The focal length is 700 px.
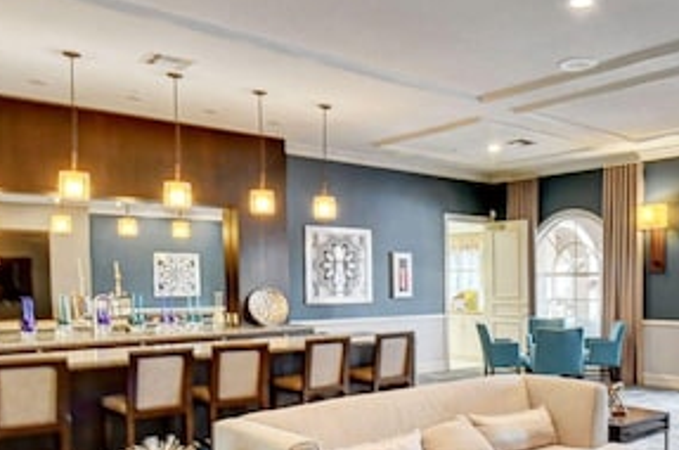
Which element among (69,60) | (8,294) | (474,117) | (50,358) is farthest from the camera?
(8,294)

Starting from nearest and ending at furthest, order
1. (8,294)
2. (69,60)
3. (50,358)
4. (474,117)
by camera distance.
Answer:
(50,358)
(69,60)
(474,117)
(8,294)

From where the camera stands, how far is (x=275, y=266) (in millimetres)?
8149

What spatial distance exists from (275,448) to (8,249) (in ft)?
22.0

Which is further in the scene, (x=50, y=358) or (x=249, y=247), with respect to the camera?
(x=249, y=247)

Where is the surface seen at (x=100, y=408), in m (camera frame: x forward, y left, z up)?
(5.61, 1.71, -1.38)

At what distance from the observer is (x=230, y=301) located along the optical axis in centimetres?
800

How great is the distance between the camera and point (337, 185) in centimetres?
905

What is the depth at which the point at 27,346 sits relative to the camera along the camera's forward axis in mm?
6298

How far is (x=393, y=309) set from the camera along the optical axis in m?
9.42

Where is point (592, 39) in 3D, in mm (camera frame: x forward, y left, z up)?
(4574, -1708, 1253)

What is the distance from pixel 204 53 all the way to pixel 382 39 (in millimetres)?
1289

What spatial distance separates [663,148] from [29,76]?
253 inches

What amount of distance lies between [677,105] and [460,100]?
6.70 ft

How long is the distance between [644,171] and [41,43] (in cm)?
649

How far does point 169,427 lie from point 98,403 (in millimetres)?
613

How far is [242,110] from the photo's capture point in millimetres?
7073

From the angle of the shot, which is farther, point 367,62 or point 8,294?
point 8,294

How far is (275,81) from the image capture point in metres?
5.97

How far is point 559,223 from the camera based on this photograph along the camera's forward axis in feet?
31.2

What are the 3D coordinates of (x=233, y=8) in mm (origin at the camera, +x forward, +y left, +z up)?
(4463, 568, 1248)

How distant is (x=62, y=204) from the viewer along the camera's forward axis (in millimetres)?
8966

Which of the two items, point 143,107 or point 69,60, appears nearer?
point 69,60
